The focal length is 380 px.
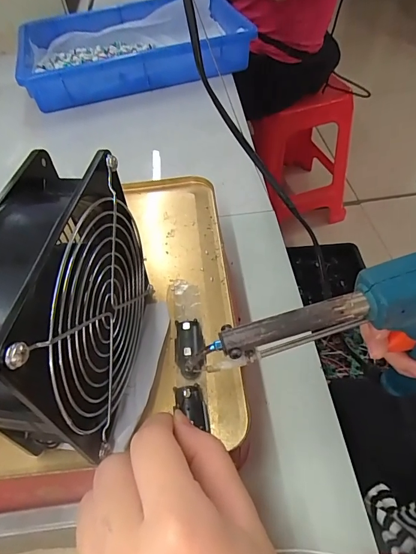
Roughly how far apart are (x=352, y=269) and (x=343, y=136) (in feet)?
1.420

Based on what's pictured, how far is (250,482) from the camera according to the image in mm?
256

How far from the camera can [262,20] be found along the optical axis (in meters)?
0.942

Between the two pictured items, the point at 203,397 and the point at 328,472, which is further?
the point at 328,472

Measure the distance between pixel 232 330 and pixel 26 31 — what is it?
2.297 feet

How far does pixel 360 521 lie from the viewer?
23.9 centimetres

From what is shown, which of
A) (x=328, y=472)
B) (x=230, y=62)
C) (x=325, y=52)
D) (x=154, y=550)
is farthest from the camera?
(x=325, y=52)

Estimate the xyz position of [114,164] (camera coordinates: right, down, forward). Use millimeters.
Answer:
(-47, -56, 186)

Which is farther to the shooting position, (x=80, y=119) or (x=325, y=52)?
(x=325, y=52)

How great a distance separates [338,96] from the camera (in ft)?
3.606

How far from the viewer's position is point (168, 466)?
0.147 m

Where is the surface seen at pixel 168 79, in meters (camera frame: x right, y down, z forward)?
(-0.061, -0.308, 0.572)

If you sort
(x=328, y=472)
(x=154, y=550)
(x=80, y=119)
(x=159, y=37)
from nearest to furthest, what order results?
(x=154, y=550), (x=328, y=472), (x=80, y=119), (x=159, y=37)

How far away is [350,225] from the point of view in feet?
4.787

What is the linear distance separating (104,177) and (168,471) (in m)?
0.134

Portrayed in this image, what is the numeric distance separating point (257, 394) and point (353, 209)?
1.317 m

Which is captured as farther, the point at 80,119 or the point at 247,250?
the point at 80,119

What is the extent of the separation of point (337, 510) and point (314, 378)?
0.268 feet

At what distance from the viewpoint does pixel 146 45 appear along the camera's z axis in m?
0.659

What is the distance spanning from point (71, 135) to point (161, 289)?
0.366 m

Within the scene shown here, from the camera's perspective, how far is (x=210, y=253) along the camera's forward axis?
294 millimetres

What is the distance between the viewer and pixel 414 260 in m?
0.205

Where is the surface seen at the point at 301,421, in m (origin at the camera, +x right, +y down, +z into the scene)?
(0.067, 0.103, 0.278)
